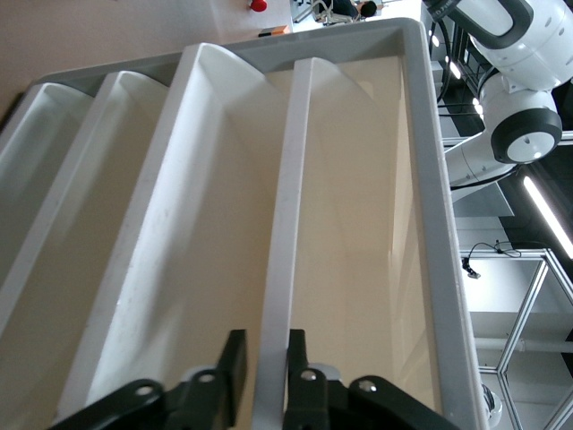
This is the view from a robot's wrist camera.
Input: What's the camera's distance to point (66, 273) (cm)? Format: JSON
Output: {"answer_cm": 18.9}
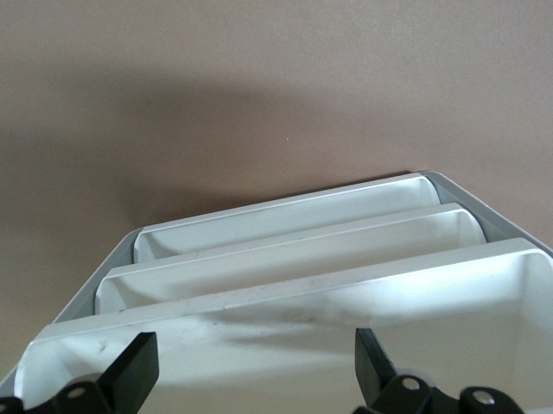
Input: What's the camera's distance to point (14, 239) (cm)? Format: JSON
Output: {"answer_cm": 31.2}
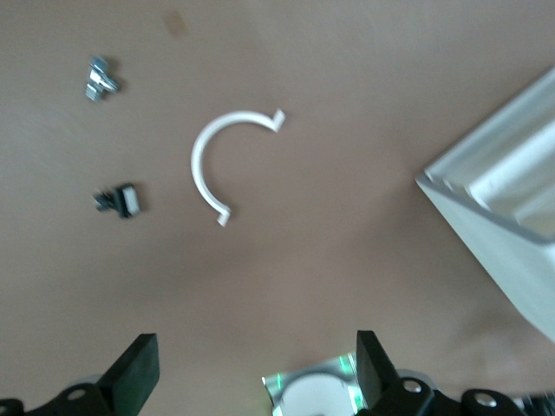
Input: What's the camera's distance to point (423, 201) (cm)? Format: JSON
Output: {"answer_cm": 55.9}
